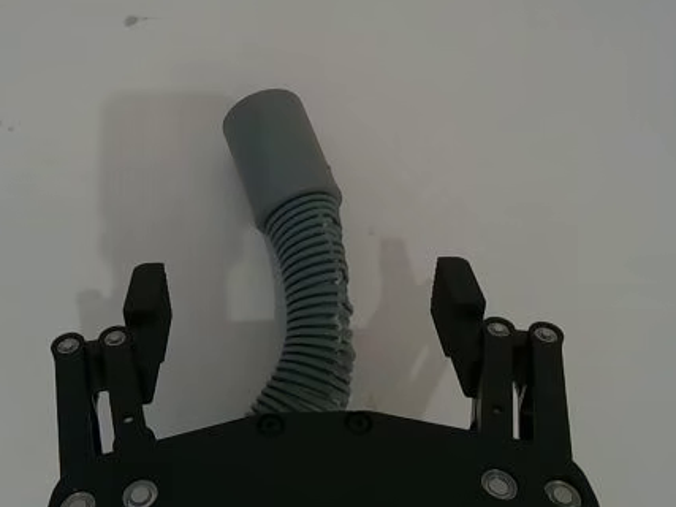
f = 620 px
Prompt: Please give distance of the surface at <15, 156> from the surface at <415, 404>.
Response: 15.3 cm.

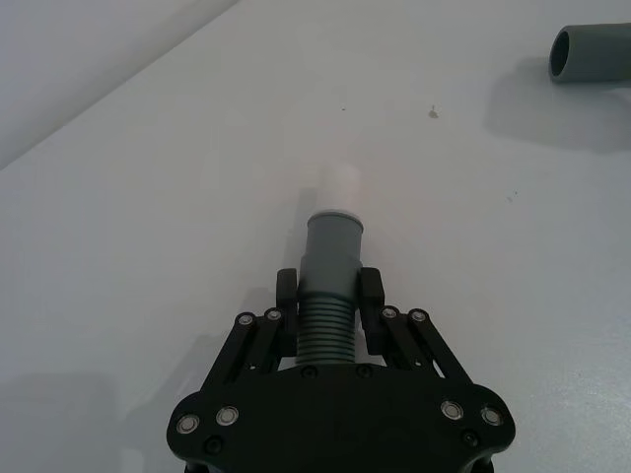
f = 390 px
Prompt: Please give distance of the surface at <55, 365> from the surface at <425, 167>.
Response: 18.6 cm.

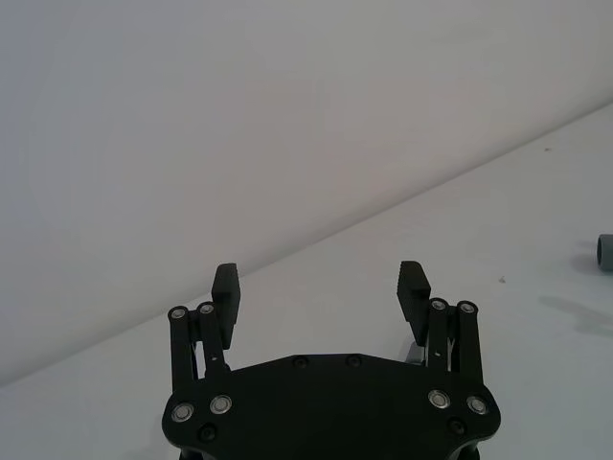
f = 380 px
Prompt: Please give distance of the surface at <254, 39> from the surface at <88, 379>.
Response: 29.4 cm.

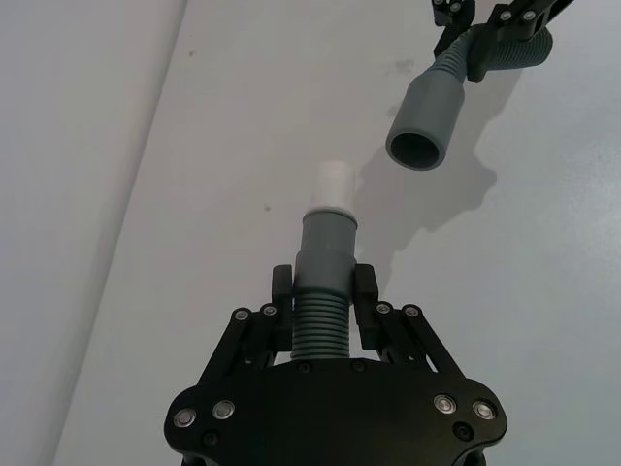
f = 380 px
Prompt: Please give distance of the surface at <46, 180> from the surface at <191, 177>.
Response: 13.2 cm.

